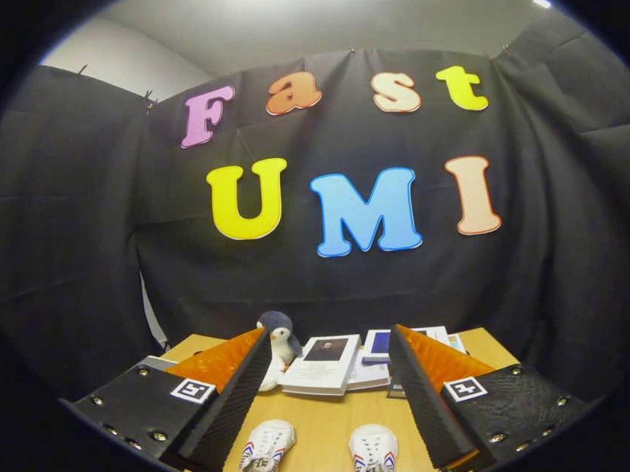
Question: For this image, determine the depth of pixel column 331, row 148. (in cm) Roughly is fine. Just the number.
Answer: 83

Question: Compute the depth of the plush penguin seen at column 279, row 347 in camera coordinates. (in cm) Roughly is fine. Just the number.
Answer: 64

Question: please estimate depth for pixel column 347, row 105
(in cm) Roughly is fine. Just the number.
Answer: 82

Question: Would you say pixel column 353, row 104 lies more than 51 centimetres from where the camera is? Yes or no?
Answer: yes

